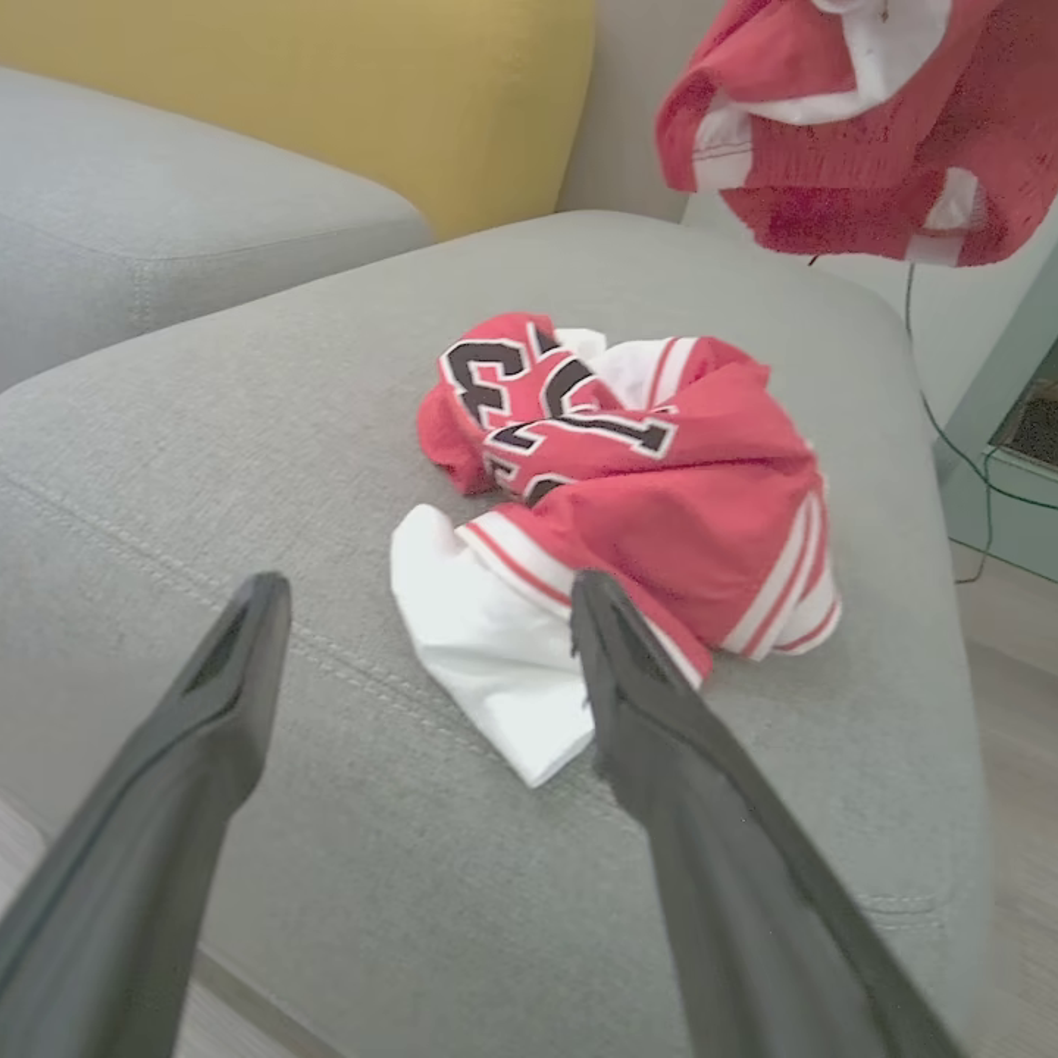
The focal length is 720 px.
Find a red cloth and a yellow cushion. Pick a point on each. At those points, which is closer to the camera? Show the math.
Red cloth: at (639, 445), depth ≈ 25.3 cm
Yellow cushion: at (418, 90), depth ≈ 98.4 cm
Compare the depths: 25.3 < 98.4
Answer: red cloth
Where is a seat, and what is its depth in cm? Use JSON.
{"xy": [437, 920], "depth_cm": 27.9}
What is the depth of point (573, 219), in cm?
101.2
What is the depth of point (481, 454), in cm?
31.2
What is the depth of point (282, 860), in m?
0.309
